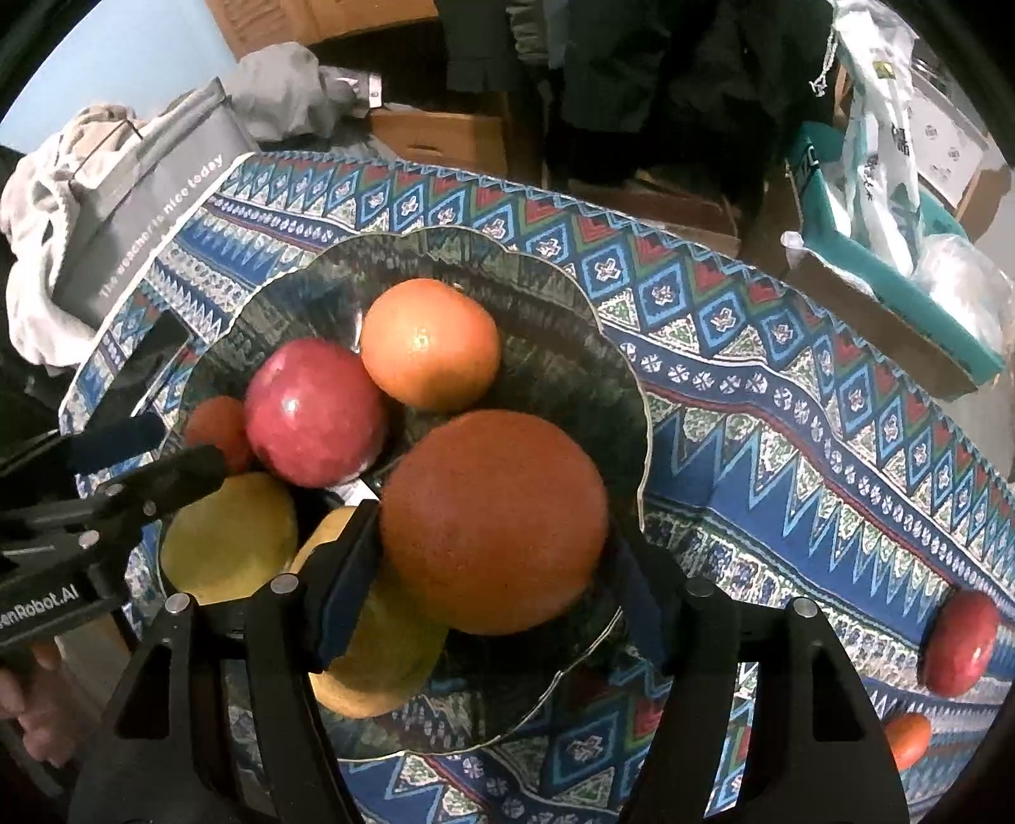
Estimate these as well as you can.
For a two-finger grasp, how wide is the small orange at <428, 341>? 6.3 cm, roughly.
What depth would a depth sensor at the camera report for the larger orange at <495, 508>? Approximately 8.3 cm.
